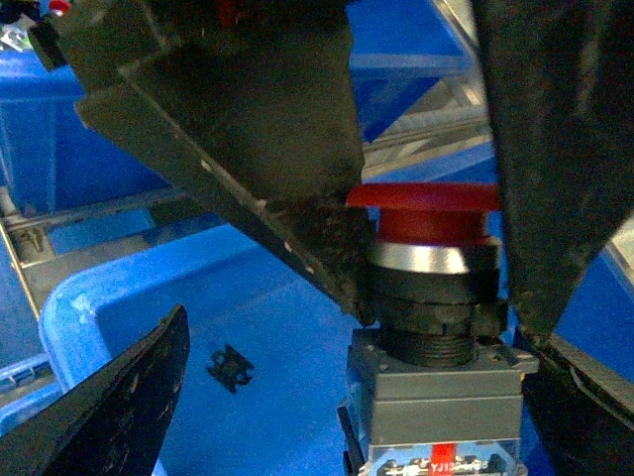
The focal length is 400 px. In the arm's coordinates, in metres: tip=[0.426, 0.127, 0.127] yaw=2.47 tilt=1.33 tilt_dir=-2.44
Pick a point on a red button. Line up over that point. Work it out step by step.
Red button: at (426, 212)
Going straight down, the gripper lands at: (348, 331)
Gap right in the picture: about -0.017 m, ignoring height (the point only appears right of the landing spot because of the viewpoint)
Gap up in the picture: about 0.002 m
Picture right, in the arm's axes = (cos(yaw), sin(yaw)) = (cos(2.47), sin(2.47)) = (-0.783, 0.622)
Picture up, in the arm's axes = (-sin(yaw), cos(yaw)) = (-0.622, -0.783)
Move = gap right * picture right + gap up * picture up = -0.017 * (-0.783, 0.622) + 0.002 * (-0.622, -0.783) = (0.012, -0.012) m
Goal = tip + move = (0.426, 0.127) + (0.012, -0.012) = (0.438, 0.115) m
Length of the move = sqrt(0.012^2 + (-0.012)^2) = 0.017 m
Lined up already (within 0.02 m)? 0.017 < 0.02, so yes
